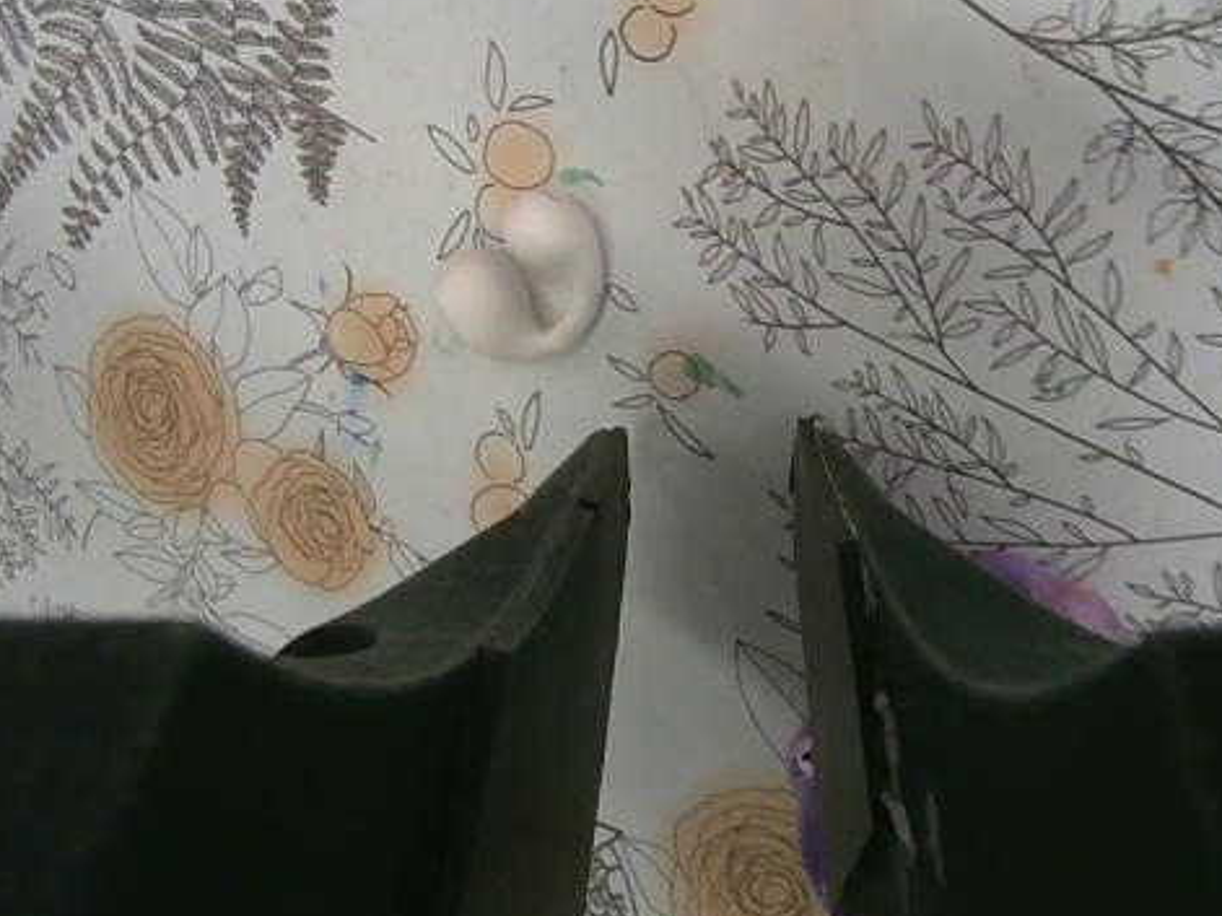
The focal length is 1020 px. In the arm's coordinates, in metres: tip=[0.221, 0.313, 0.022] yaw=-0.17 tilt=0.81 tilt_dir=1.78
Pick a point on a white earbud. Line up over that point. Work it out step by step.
White earbud: at (553, 247)
Where the gripper would land: (731, 439)
Gap right in the picture ~ -0.029 m
Gap up in the picture ~ 0.029 m
Picture right, in the arm's axes = (cos(yaw), sin(yaw)) = (cos(-0.17), sin(-0.17)) = (0.986, -0.169)
Picture up, in the arm's axes = (-sin(yaw), cos(yaw)) = (0.169, 0.986)
Move = gap right * picture right + gap up * picture up = -0.029 * (0.986, -0.169) + 0.029 * (0.169, 0.986) = (-0.024, 0.033) m
New position = tip + move = (0.221, 0.313) + (-0.024, 0.033) = (0.197, 0.346) m
Length of the move = sqrt((-0.024)**2 + 0.033**2) = 0.041 m
Already lined up (within 0.02 m)? 0.041 >= 0.02, so no
